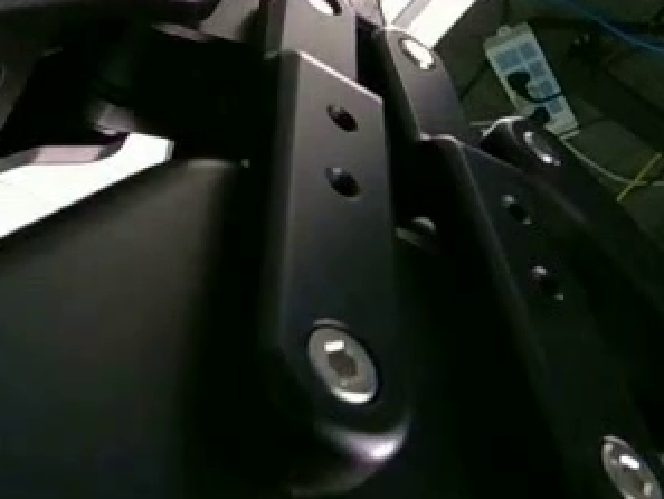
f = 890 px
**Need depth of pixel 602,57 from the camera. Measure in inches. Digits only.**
53.3

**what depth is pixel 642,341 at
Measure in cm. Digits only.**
11.4

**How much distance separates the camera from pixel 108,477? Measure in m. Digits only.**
0.064

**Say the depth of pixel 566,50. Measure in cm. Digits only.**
133.3

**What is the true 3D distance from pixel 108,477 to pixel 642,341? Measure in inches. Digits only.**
2.9

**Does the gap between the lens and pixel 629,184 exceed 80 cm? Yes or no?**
Yes.

